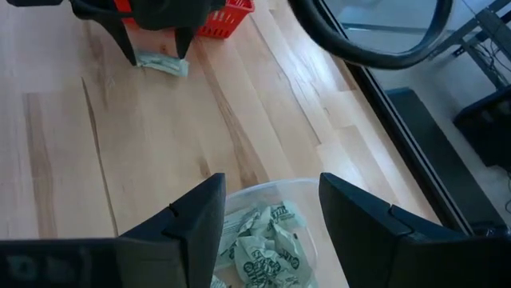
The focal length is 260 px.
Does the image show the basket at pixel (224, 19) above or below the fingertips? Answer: above
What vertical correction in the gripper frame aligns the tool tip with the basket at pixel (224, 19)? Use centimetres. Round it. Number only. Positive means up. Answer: 8
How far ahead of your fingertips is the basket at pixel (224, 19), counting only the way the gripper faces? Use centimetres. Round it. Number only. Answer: 23
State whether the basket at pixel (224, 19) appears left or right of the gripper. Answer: left
